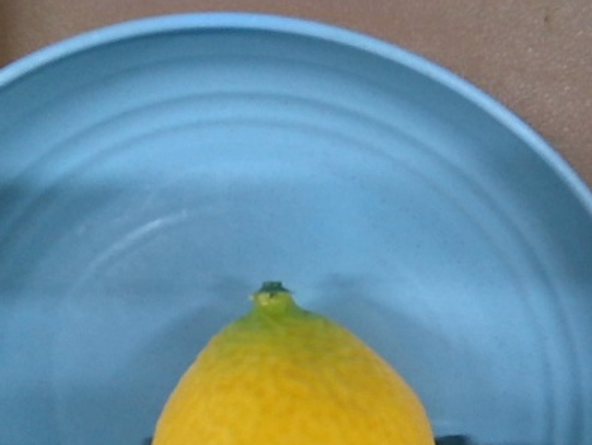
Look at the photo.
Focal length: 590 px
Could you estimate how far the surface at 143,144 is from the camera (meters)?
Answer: 0.134 m
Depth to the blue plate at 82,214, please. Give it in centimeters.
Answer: 13.9 cm
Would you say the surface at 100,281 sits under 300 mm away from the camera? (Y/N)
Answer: Y
